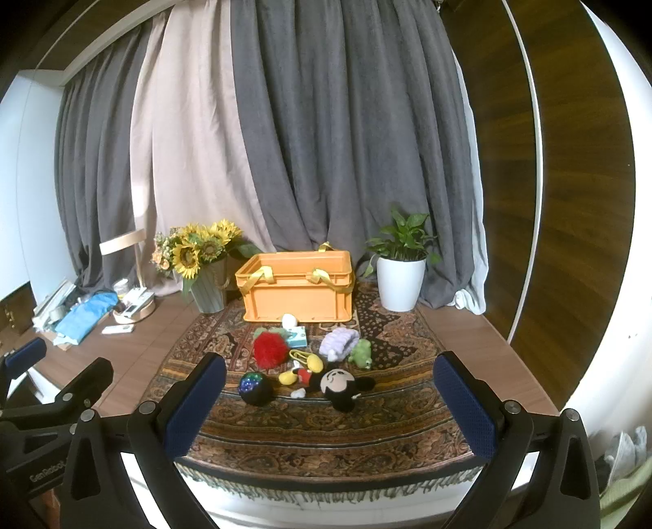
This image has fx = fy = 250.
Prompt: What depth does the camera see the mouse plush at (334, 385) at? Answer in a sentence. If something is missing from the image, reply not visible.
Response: The camera is 38.3 centimeters from the mouse plush at (334, 385).

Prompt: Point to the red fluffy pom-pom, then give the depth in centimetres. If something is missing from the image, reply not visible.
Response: (270, 348), 47.5 centimeters

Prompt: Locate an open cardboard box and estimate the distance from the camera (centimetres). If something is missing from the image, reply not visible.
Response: not visible

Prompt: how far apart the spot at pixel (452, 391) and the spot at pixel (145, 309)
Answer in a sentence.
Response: My estimate is 89.4 centimeters.

